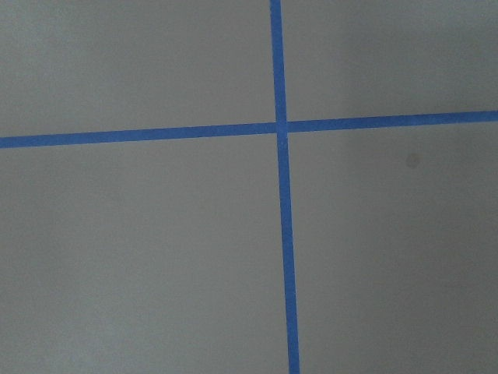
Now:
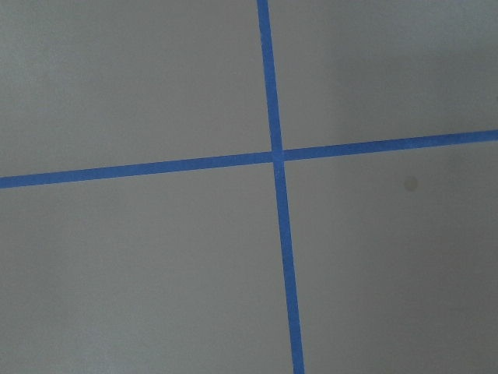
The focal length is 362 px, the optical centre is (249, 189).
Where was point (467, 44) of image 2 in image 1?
[477, 22]
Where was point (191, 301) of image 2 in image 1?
[190, 268]
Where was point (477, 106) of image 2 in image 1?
[484, 85]
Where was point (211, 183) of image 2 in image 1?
[213, 151]
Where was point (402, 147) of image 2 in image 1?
[407, 124]
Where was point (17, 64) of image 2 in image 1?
[23, 23]
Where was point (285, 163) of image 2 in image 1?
[288, 134]
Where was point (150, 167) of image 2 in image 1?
[153, 132]
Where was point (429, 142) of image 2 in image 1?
[434, 119]
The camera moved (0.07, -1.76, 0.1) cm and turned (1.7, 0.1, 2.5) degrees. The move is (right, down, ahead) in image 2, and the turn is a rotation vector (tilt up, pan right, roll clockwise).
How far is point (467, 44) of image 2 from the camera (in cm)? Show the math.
In image 1: (477, 22)
Lens distortion: small
Without the rotation = (477, 22) rotated by (-1.7, -0.1, -2.5) degrees = (466, 25)
Shift in y = 25 − 44 = -19 px
Pixels from centre = 25 − 189 = -164 px
Depth = (focal length × move down − pixels from centre × move ahead) / shift = (362 × (-1.76) − (-164) × 0.1) / (-19) = (-637.12 − (-16.4)) / (-19) = -620.72 / (-19) = 32.7 cm
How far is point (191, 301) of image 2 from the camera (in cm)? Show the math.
In image 1: (190, 268)
Lens distortion: small
Without the rotation = (190, 268) rotated by (-1.7, -0.1, -2.5) degrees = (193, 282)
Shift in y = 282 − 301 = -19 px
Pixels from centre = 282 − 189 = 93 px
Depth = (focal length × move down − pixels from centre × move ahead) / shift = (362 × (-1.76) − 93 × 0.1) / (-19) = (-637.12 − 9.3) / (-19) = -646.42 / (-19) = 34.0 cm
